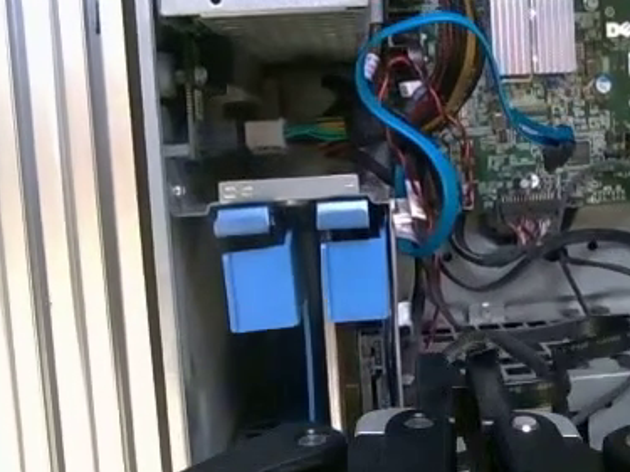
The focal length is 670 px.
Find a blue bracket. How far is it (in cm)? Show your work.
Location: (355, 261)
Opposite edges: (349, 200), (358, 320)
Apparent span = √((358 − 349)² + (320 − 200)²) = 120 px
True span ≈ 3.9 cm
Distance from the camera = focal length × true span ÷ apparent span = 670 × 3.9 ÷ 120 = 21.8 cm
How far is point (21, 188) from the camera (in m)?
0.35
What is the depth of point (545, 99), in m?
0.35
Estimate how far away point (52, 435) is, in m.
0.36
